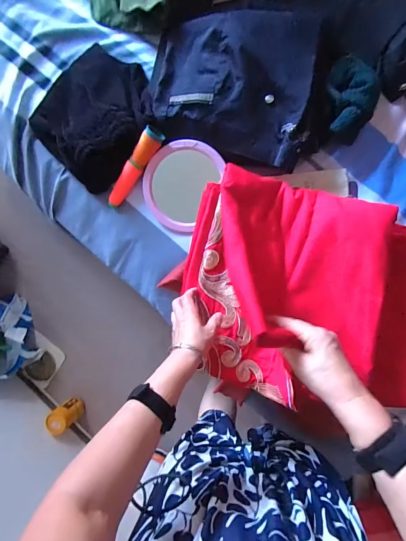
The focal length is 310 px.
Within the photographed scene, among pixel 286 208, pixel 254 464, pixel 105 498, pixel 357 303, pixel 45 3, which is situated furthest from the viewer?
pixel 45 3

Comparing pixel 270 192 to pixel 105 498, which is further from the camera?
pixel 270 192

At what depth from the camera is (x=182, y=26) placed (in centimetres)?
58.4

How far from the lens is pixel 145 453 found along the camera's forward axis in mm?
365

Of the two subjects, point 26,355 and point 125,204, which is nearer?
point 125,204

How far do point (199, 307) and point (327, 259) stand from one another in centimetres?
24.5

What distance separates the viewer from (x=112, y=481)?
12.70 inches

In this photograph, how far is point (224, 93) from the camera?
56.4 cm

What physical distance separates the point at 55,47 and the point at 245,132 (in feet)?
1.605

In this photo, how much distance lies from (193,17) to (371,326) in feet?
2.089

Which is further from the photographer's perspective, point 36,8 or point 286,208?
point 36,8

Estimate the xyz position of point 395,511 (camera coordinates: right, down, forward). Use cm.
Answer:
(18.6, 23.3, 29.7)

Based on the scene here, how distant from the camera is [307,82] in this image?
545mm

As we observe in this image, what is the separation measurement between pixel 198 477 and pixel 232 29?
796 mm

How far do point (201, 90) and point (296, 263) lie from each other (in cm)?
36.9

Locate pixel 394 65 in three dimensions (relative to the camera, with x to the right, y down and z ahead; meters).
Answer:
(0.342, -0.365, 0.549)

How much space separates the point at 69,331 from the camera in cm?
148.0

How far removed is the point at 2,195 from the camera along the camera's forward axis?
127.9cm

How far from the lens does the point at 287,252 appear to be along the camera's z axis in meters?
0.545

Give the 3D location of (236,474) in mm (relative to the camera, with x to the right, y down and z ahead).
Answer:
(56, 344, 520)

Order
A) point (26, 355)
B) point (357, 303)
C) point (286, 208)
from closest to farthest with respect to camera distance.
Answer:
point (357, 303) < point (286, 208) < point (26, 355)

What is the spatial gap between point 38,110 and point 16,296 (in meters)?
0.899

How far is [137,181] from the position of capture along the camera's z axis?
2.104 feet
